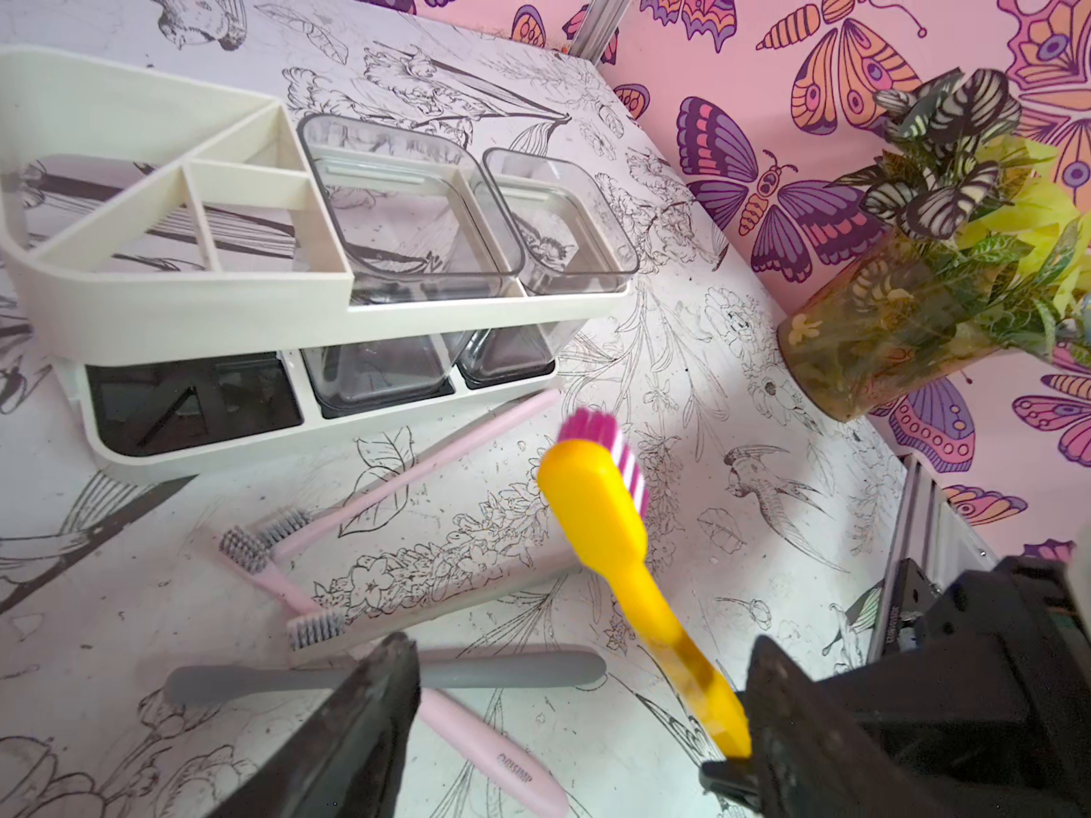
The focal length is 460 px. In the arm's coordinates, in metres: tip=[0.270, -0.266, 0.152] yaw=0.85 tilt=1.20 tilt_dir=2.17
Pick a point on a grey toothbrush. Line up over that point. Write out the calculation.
Grey toothbrush: at (566, 669)
Going straight down, the gripper lands at: (409, 721)
Gap right in the picture ≈ 0.072 m
Gap up in the picture ≈ 0.024 m
Picture right, in the arm's axes = (cos(yaw), sin(yaw)) = (cos(0.85), sin(0.85)) = (0.660, 0.751)
Picture up, in the arm's axes = (-sin(yaw), cos(yaw)) = (-0.751, 0.660)
Move = gap right · picture right + gap up · picture up = 0.072 · (0.660, 0.751) + 0.024 · (-0.751, 0.660) = (0.029, 0.070) m
Goal = tip + move = (0.270, -0.266) + (0.029, 0.070) = (0.299, -0.196) m
Distance to move = √(0.029² + 0.070²) = 0.076 m
Lined up before the move (within 0.02 m)? 0.076 ≥ 0.02, so no
